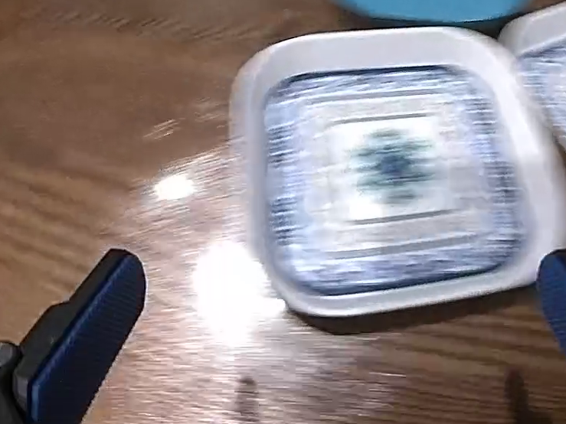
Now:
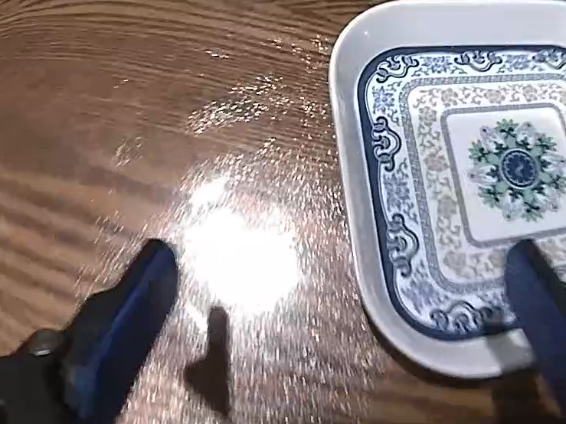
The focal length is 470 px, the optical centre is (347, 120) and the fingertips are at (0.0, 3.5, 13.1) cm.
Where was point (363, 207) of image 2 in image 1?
[255, 195]
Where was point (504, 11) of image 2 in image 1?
[389, 39]
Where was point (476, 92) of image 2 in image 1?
[361, 106]
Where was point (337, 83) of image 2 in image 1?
[243, 103]
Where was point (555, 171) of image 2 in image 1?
[422, 168]
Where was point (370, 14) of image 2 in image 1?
[274, 49]
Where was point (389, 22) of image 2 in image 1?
[289, 54]
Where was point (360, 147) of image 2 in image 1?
[258, 151]
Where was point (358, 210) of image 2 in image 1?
[251, 197]
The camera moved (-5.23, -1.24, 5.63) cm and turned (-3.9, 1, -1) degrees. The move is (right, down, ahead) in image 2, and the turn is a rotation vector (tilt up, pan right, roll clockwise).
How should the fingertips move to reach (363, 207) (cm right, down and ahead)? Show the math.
Match in image 1: (255, 195)
Lens distortion: small
Without the rotation = (255, 195) rotated by (3.9, -1, 1) degrees = (246, 161)
Shift in x = 246 - 363 = -117 px
Pixels from centre = 246 - 347 = -101 px
Depth = (focal length · move right - pixels from centre · move ahead) / shift = (470 · (-5.23) - (-101) · 5.63) / (-117) = (-2458.1 - (-568.63)) / (-117) = -1889.47 / (-117) = 16.1 cm
Right of the camera = (x - centre x) · depth / focal length = (363 - 347) · 16.1 / 470 = 0.5 cm
Down from the camera = (y - centre y) · depth / focal length = (207 - 120) · 16.1 / 470 = 3.0 cm
From the fingertips = (right, down, depth) - fingertips = (0.5, 3.0, 16.1) - (0.0, 3.5, 13.1) = (0.5, -0.5, 3.0) cm
Between the fingers? no
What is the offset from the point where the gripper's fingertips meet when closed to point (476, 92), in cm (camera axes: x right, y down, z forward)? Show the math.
Match in image 1: (361, 106)
Lens distortion: small
Without the rotation = (361, 106) rotated by (3.9, -1, 1) degrees = (353, 74)
Shift in x = 353 - 476 = -123 px
Pixels from centre = 353 - 347 = 6 px
Depth = (focal length · move right - pixels from centre · move ahead) / shift = (470 · (-5.23) - 6 · 5.63) / (-123) = (-2458.1 - 33.78) / (-123) = -2491.88 / (-123) = 20.3 cm
Right of the camera ≈ 5.7 cm
Down from the camera ≈ -1.2 cm
From the fingertips = (right, down, depth) - fingertips = (5.7, -1.2, 20.3) - (0.0, 3.5, 13.1) = (5.7, -4.7, 7.2) cm
Between the fingers? no
